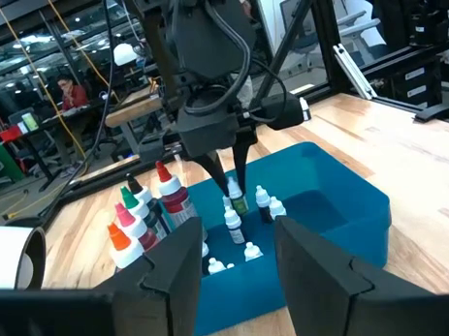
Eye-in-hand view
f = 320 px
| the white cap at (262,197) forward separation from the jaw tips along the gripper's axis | 0.265 m |
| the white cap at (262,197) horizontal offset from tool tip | Right 0.052 m |
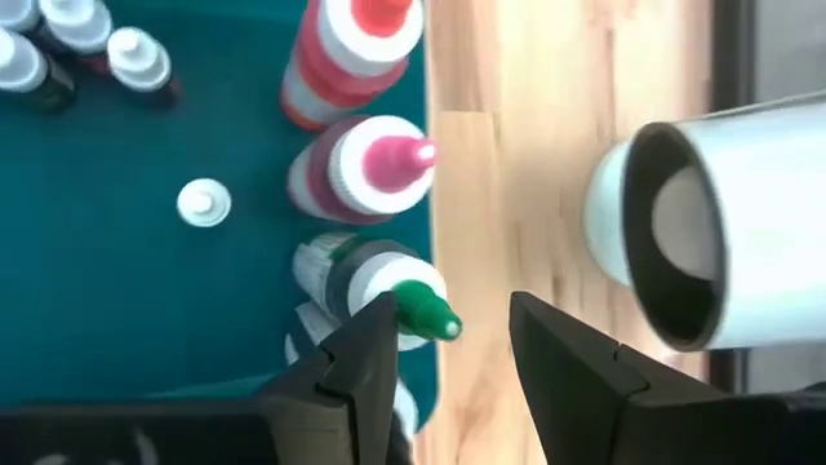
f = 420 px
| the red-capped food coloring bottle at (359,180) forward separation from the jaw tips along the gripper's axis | 0.017 m |
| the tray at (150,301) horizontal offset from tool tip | Left 0.128 m |
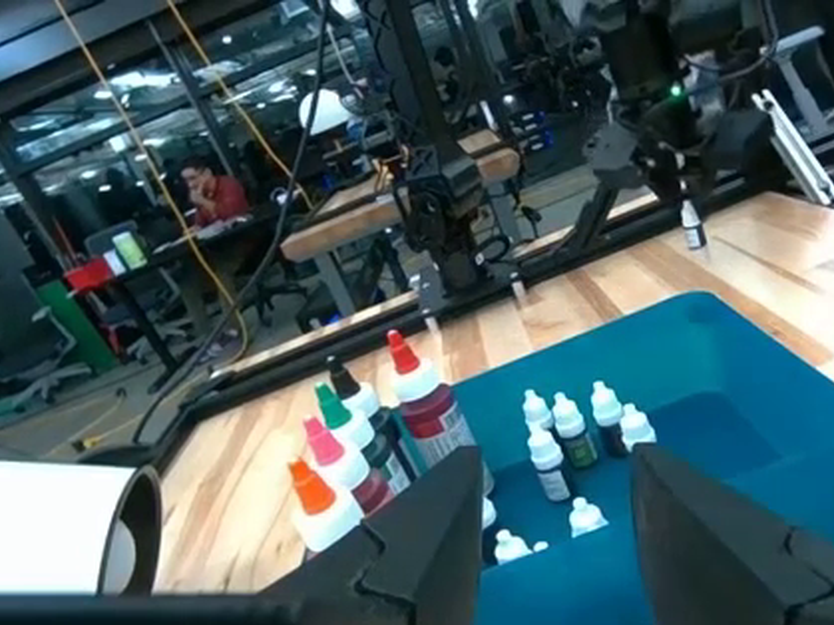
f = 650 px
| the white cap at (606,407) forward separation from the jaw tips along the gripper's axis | 0.265 m |
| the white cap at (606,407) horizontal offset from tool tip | Right 0.052 m |
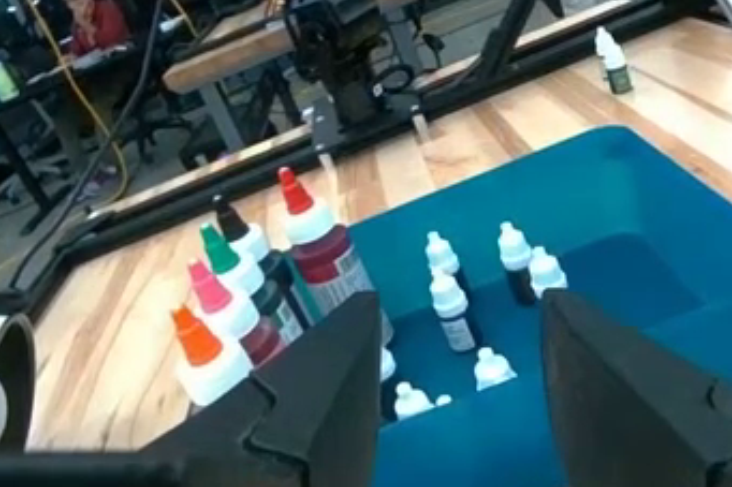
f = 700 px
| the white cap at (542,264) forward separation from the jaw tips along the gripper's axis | 0.254 m |
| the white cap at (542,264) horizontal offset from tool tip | Right 0.066 m |
